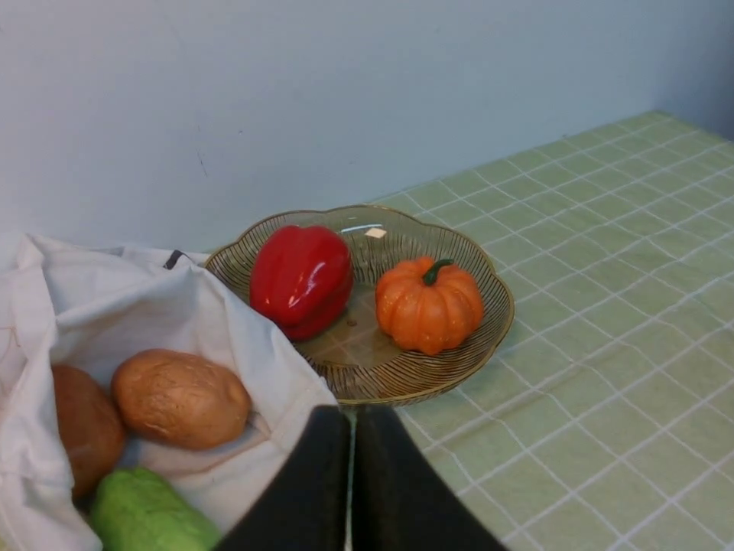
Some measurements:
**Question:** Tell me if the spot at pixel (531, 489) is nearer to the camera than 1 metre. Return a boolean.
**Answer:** True

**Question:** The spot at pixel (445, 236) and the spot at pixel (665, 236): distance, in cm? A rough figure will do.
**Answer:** 27 centimetres

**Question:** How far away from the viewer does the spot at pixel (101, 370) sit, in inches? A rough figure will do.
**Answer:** 18 inches

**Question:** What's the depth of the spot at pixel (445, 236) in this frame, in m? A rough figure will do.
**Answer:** 0.62 metres

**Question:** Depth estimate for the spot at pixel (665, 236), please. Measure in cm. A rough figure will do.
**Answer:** 74 centimetres

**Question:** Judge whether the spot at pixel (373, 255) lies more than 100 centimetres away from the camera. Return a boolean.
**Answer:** False

